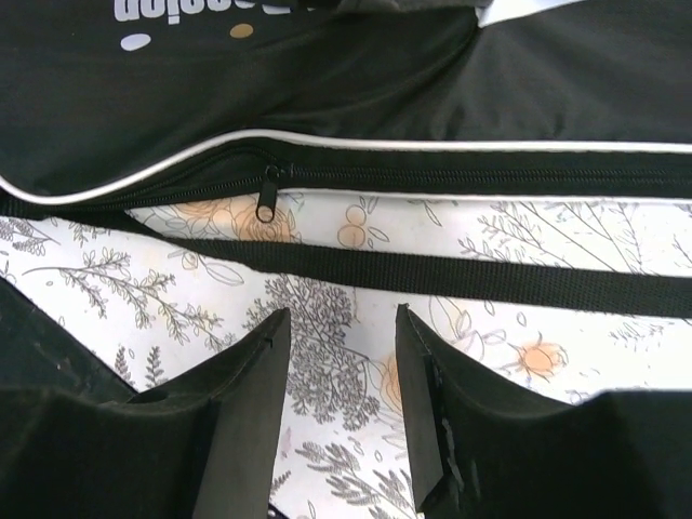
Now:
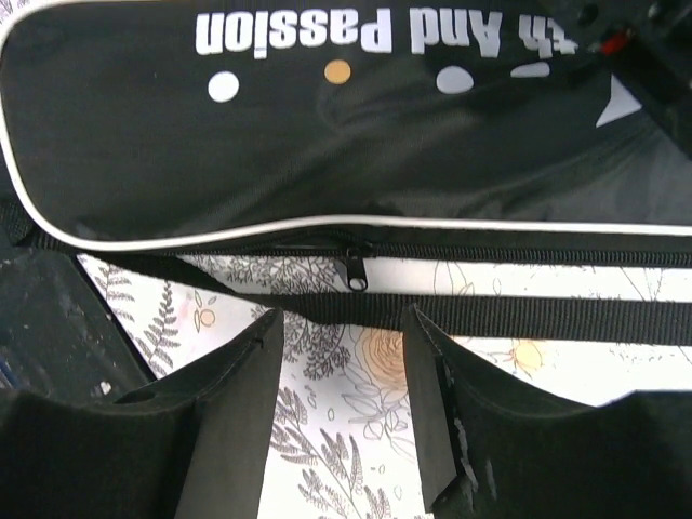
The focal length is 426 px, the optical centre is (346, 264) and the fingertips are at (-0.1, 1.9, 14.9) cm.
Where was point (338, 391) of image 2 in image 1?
[379, 435]
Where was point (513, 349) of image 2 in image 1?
[521, 358]
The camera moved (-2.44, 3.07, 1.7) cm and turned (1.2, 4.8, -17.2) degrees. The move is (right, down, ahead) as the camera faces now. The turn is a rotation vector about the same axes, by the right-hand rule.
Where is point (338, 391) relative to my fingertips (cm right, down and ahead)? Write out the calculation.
Match in image 1: (379, 435)
Lens distortion: small
Corrected for the turn = (379, 435) rotated by (-1.2, -4.8, 17.2) degrees = (290, 442)
Disparity in y = 442 − 391 = 51 px
Pixels from centre = 442 − 264 = 178 px
Depth = (focal length × move down − pixels from centre × move ahead) ÷ disparity = (426 × 3.07 − 178 × 1.7) ÷ 51 = (1307.82 − 302.6) ÷ 51 = 1005.22 ÷ 51 = 19.7 cm
Right of the camera = (x − centre x) × depth ÷ focal length = (338 − 346) × 19.7 ÷ 426 = -0.4 cm
Down from the camera = (y − centre y) × depth ÷ focal length = (391 − 264) × 19.7 ÷ 426 = 5.9 cm
From the fingertips = (right, down, depth) − fingertips = (-0.4, 5.9, 19.7) − (-0.1, 1.9, 14.9) = (-0.3, 4.0, 4.8) cm
Between the fingers? no
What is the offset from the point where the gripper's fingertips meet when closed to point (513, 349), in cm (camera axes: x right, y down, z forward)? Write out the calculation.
Match in image 1: (521, 358)
Lens distortion: small
Corrected for the turn = (521, 358) rotated by (-1.2, -4.8, 17.2) degrees = (446, 406)
Disparity in x = 446 − 513 = -67 px
Pixels from centre = 446 − 346 = 100 px
Depth = (focal length × move right − pixels from centre × move ahead) ÷ disparity = (426 × (-2.44) − 100 × 1.7) ÷ (-67) = (-1039.44 − 170) ÷ (-67) = -1209.44 ÷ (-67) = 18.1 cm
Right of the camera = (x − centre x) × depth ÷ focal length = (513 − 346) × 18.1 ÷ 426 = 7.1 cm
Down from the camera = (y − centre y) × depth ÷ focal length = (349 − 264) × 18.1 ÷ 426 = 3.6 cm
From the fingertips = (right, down, depth) − fingertips = (7.1, 3.6, 18.1) − (-0.1, 1.9, 14.9) = (7.2, 1.7, 3.2) cm
Between the fingers? no
